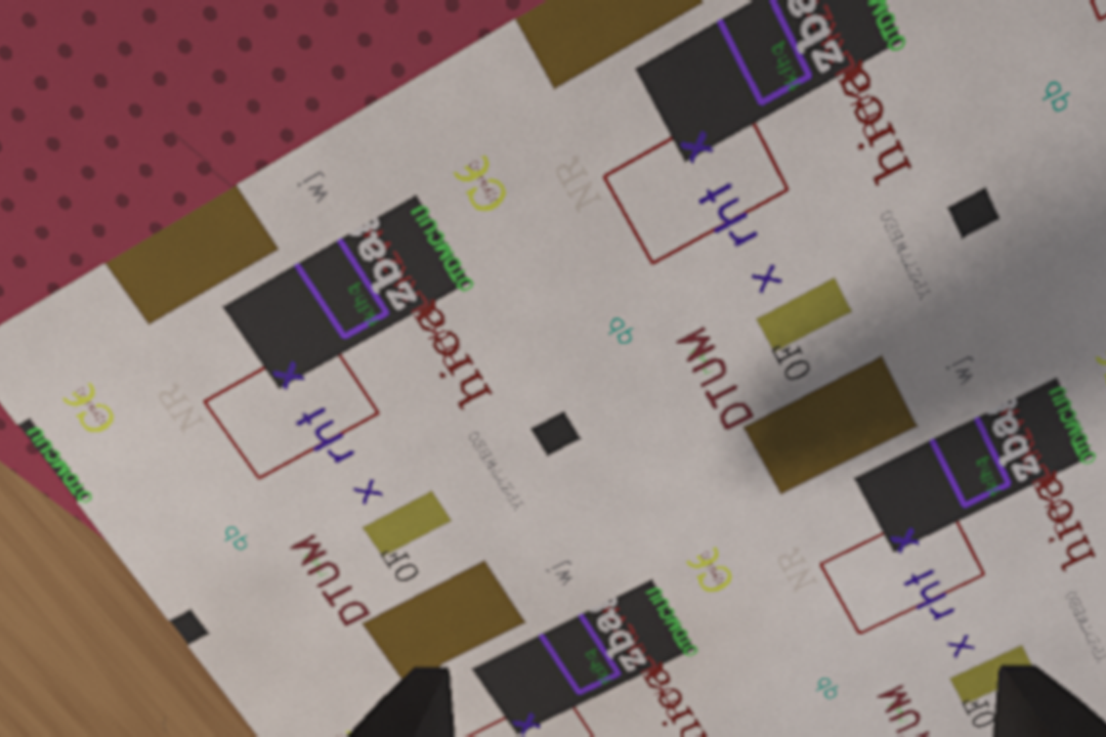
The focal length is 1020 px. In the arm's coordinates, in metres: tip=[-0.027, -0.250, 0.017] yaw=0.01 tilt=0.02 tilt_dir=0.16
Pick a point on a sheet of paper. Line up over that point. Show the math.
Sheet of paper: pixel (728, 375)
Where the gripper would land: (701, 528)
Gap right in the picture ≈ 0.006 m
Gap up in the picture ≈ 0.036 m
Picture right, in the arm's axes = (cos(yaw), sin(yaw)) = (cos(0.01), sin(0.01)) = (1.000, 0.010)
Picture up, in the arm's axes = (-sin(yaw), cos(yaw)) = (-0.010, 1.000)
Move = gap right · picture right + gap up · picture up = 0.006 · (1.000, 0.010) + 0.036 · (-0.010, 1.000) = (0.006, 0.036) m
New position = tip + move = (-0.027, -0.250) + (0.006, 0.036) = (-0.021, -0.214) m
Length of the move = √(0.006² + 0.036²) = 0.036 m
Already lined up (within 0.02 m)? 0.036 ≥ 0.02, so no
